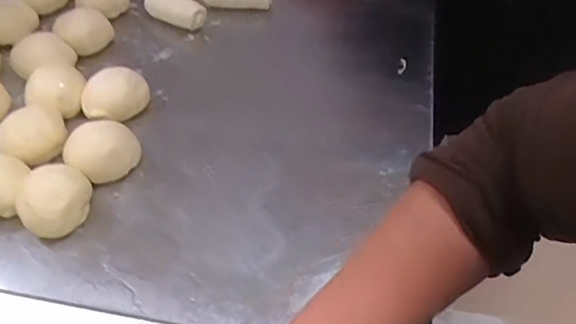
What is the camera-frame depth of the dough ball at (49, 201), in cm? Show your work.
Opposite edges: (14, 201), (90, 201)
True size across the line of sight: about 6.7 cm
Size in pixels = 90 - 14 = 76 px
Focal length: about 530 px
Distance from the camera = focal length * true size / size in pixels = 530 * 6.7 / 76 = 46.7 cm
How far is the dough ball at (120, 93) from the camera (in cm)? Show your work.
Opposite edges: (81, 94), (150, 94)
True size across the line of sight: about 7.4 cm
Size in pixels = 150 - 81 = 69 px
Distance from the camera = focal length * true size / size in pixels = 530 * 7.4 / 69 = 56.8 cm
